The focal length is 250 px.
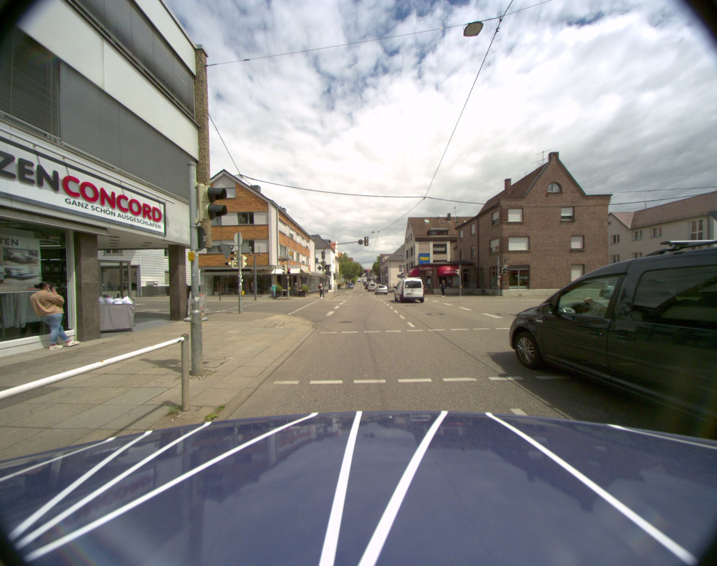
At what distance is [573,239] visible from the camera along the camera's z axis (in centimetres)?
2552

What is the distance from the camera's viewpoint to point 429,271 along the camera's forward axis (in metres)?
34.0

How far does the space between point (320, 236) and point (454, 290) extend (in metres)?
35.6

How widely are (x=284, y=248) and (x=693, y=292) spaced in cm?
3092

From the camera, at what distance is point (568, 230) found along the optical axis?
25.4m

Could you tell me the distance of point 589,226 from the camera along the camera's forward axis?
25428 millimetres

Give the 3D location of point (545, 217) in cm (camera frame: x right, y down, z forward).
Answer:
(1877, -695, 2548)

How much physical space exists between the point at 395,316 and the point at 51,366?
417 inches

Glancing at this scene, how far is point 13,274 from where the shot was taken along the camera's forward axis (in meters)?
5.20

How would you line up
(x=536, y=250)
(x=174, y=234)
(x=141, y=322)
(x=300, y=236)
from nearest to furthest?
(x=174, y=234) < (x=141, y=322) < (x=536, y=250) < (x=300, y=236)

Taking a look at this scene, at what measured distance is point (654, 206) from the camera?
3095 cm

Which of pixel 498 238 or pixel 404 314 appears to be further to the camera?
pixel 498 238

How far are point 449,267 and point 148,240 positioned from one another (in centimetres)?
3026

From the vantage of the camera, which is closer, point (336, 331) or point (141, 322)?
point (336, 331)

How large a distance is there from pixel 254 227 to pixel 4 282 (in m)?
21.1

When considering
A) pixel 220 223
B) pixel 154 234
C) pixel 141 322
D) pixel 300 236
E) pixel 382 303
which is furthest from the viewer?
pixel 300 236

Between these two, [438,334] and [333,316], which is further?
[333,316]

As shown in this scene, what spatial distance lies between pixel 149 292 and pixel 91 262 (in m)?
23.5

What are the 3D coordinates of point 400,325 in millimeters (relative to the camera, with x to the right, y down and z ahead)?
(1580, 1541, 9766)

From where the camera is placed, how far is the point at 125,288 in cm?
956

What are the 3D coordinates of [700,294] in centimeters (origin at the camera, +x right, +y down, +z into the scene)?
(294, 7, 217)

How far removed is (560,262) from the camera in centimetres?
2558

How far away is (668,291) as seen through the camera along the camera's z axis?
2416mm
